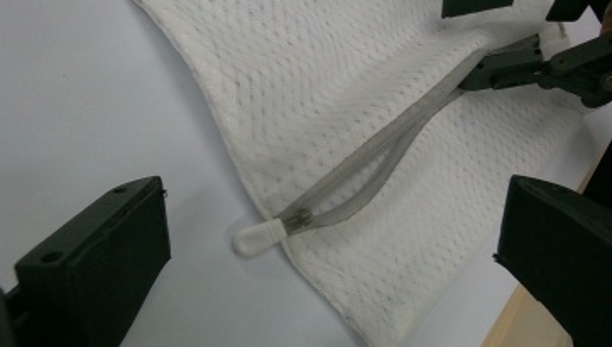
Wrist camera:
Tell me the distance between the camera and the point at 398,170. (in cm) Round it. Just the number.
19
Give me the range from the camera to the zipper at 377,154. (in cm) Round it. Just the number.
18
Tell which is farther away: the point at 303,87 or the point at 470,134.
point at 470,134
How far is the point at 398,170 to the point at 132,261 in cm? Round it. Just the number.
14
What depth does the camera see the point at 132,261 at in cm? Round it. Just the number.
8
